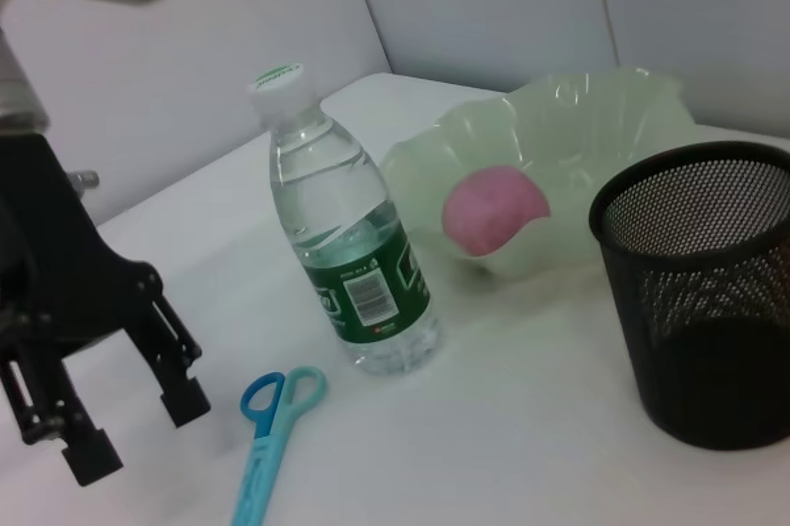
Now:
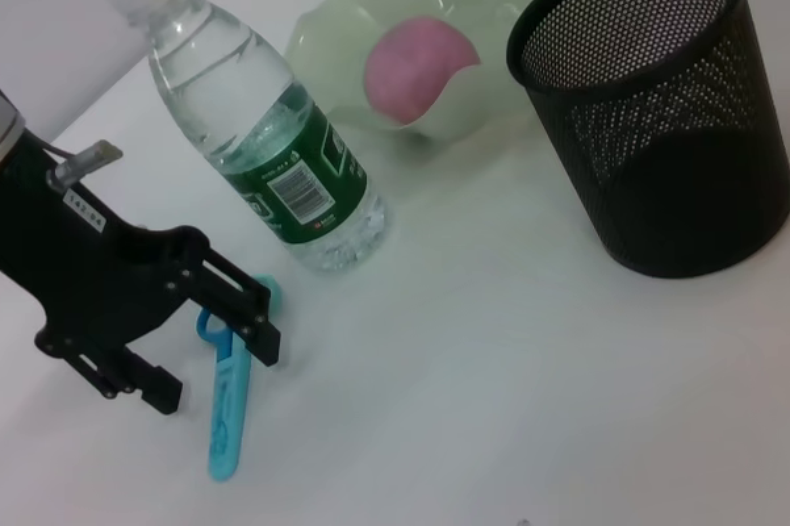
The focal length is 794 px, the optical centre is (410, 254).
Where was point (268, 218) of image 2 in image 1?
[334, 314]
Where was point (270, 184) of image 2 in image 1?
[345, 284]
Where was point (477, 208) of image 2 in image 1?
[527, 346]
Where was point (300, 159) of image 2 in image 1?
[377, 267]
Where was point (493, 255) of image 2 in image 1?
[535, 392]
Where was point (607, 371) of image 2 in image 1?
[628, 523]
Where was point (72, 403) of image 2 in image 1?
hidden
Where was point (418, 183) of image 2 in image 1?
[474, 312]
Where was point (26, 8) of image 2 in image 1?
[148, 86]
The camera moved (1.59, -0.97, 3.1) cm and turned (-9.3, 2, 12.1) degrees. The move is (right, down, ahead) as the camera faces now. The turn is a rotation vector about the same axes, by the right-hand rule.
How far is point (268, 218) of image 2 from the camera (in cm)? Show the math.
Match in image 1: (334, 314)
Lens distortion: small
Without the rotation = (334, 314) rotated by (9.3, -2, -12.1) degrees = (307, 203)
Shift in x = 307 - 268 = 39 px
Pixels from centre = 307 - 410 = -103 px
Depth = (focal length × move right - pixels from centre × move ahead) / shift = (794 × 1.59 - (-103) × 3.1) / 39 = (1262.46 - (-319.3)) / 39 = 1581.76 / 39 = 40.6 cm
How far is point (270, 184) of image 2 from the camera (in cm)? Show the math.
Match in image 1: (345, 284)
Lens distortion: small
Without the rotation = (345, 284) rotated by (9.3, -2, -12.1) degrees = (311, 172)
Shift in x = 311 - 270 = 41 px
Pixels from centre = 311 - 410 = -99 px
Depth = (focal length × move right - pixels from centre × move ahead) / shift = (794 × 1.59 - (-99) × 3.1) / 41 = (1262.46 - (-306.9)) / 41 = 1569.36 / 41 = 38.3 cm
